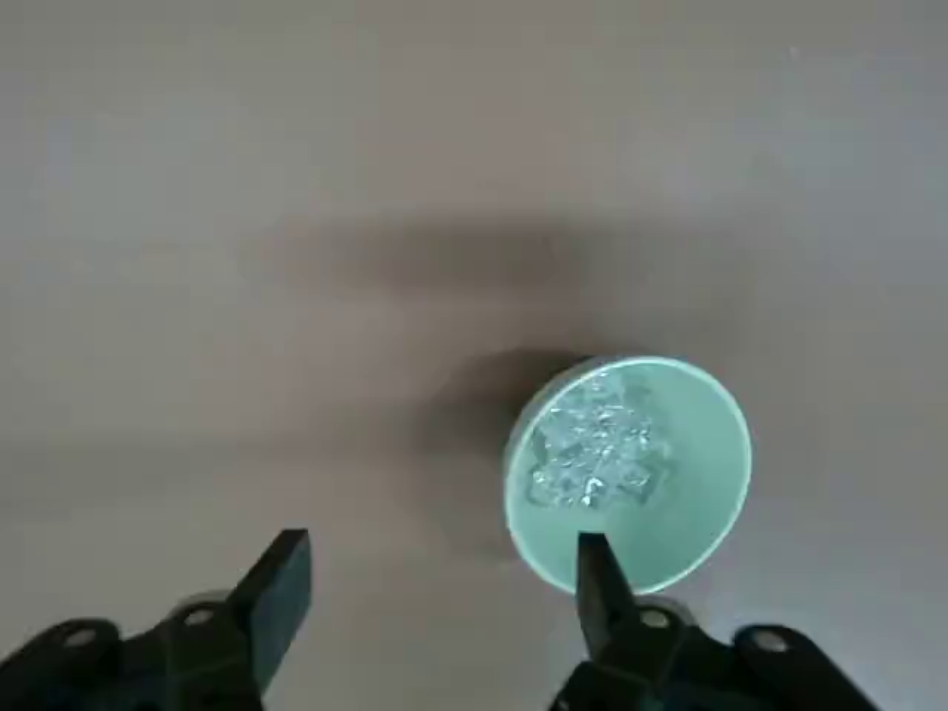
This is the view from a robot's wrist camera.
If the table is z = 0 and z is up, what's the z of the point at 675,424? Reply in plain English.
Measured up from the table, the point at 675,424 is at 3.5 centimetres.
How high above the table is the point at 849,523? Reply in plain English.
Relative to the table, the height of the point at 849,523 is 0.0 centimetres.
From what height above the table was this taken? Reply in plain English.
The lens's height over the table is 27.3 centimetres.
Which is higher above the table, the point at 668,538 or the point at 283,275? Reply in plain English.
Of the point at 668,538 and the point at 283,275, the point at 668,538 is higher.
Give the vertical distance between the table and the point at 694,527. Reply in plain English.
Relative to the table, the height of the point at 694,527 is 5.5 centimetres.
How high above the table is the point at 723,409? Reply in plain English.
Measured up from the table, the point at 723,409 is at 5.8 centimetres.
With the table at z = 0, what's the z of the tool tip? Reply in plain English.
The fingertips are 13.3 centimetres off the table.
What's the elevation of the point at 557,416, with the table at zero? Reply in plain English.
The point at 557,416 is 1.9 centimetres above the table.
